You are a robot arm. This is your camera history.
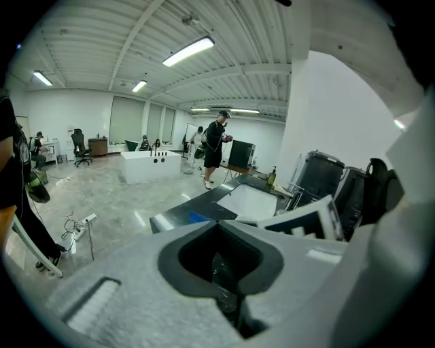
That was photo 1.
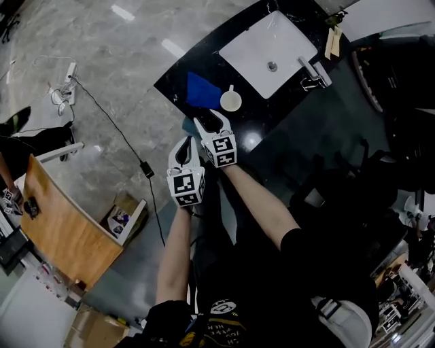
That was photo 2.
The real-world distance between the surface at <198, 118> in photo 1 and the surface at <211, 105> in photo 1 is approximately one hundred thirty-one centimetres.
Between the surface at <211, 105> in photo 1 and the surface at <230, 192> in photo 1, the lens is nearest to the surface at <230, 192> in photo 1.
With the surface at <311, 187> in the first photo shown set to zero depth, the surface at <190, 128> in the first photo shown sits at three hundred fifty-eight centimetres.
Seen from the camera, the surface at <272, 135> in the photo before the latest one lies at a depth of four hundred fourteen centimetres.
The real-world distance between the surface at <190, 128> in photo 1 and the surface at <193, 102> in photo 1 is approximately one hundred thirty-four centimetres.
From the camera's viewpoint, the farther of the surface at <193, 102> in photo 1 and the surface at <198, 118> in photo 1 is the surface at <198, 118> in photo 1.
